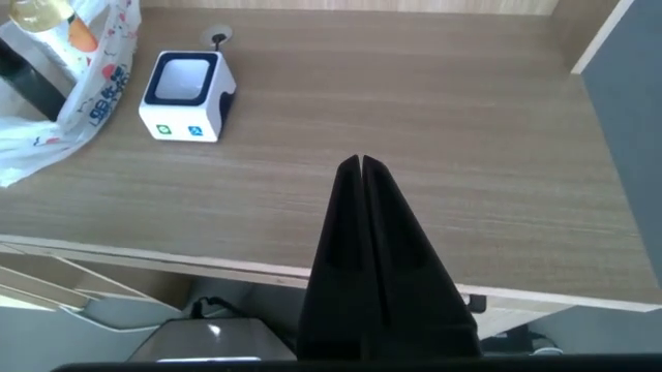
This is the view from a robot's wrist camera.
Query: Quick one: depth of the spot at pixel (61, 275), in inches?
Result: Maybe 36.1 inches.
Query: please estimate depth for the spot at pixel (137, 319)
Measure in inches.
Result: It's 37.4 inches away.
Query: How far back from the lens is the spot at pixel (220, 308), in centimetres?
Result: 97.6 centimetres from the camera.
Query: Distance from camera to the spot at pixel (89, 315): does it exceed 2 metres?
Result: No.
